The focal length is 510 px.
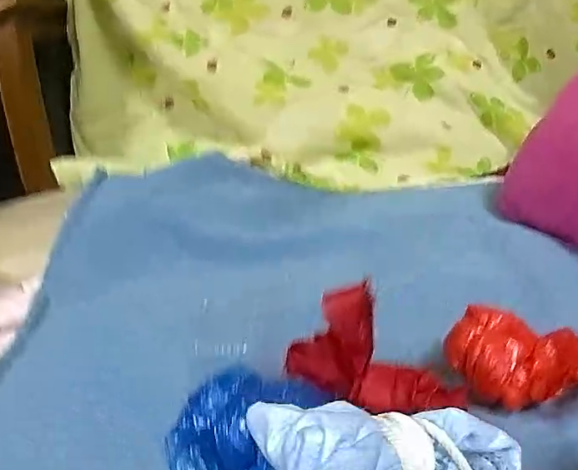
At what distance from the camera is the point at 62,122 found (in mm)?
991

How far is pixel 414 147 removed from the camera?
0.854m

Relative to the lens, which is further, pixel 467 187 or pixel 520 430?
pixel 467 187

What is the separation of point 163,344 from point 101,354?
0.211 feet

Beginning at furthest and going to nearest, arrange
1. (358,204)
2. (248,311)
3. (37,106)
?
1. (37,106)
2. (358,204)
3. (248,311)

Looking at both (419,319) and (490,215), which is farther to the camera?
(490,215)

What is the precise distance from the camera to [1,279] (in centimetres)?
65.2

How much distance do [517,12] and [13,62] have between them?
0.902 m

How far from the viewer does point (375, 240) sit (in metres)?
0.549

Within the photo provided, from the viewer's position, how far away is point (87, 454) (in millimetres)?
316

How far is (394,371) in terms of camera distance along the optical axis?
0.918ft

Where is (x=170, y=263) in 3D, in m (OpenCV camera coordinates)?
(-0.135, 0.028, 0.576)

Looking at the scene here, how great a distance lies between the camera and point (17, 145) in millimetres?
889

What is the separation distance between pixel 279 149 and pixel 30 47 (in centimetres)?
53.5

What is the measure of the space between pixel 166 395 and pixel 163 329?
0.099 m

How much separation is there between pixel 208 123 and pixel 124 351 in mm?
580

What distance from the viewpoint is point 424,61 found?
35.55 inches

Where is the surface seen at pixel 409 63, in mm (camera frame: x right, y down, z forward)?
(209, -328, 907)

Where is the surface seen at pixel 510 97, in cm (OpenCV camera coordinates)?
(39.2, -27.5, 87.1)

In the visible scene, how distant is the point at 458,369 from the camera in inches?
11.85

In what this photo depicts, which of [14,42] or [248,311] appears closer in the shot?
[248,311]

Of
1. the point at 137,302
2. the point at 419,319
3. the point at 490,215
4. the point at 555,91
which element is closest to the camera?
the point at 419,319

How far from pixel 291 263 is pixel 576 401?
0.325 meters
